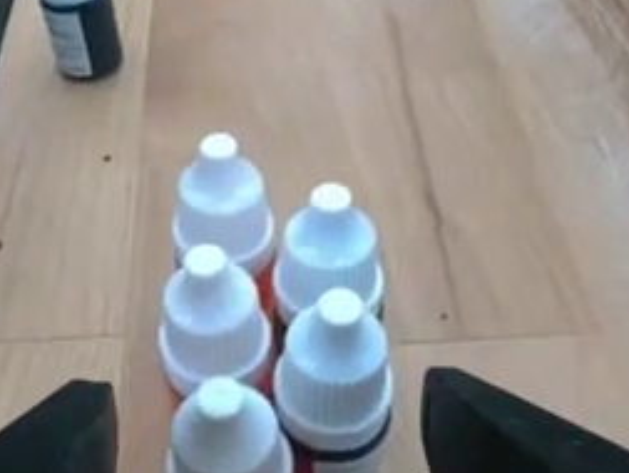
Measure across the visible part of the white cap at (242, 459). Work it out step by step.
Real size ~ 1.7 cm
Endpoints: (167, 459), (289, 459)
Size in the image = 289 - 167 = 122 px
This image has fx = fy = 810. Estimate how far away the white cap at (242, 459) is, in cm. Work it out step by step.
Distance = focal length * real size / size in the image = 810 * 1.7 / 122 = 11.3 cm
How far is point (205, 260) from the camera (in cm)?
11.4
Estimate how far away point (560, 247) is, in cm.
17.0
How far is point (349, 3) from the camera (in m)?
0.23
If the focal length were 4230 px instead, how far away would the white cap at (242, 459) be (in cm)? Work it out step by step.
Distance = focal length * real size / size in the image = 4230 * 1.7 / 122 = 58.9 cm
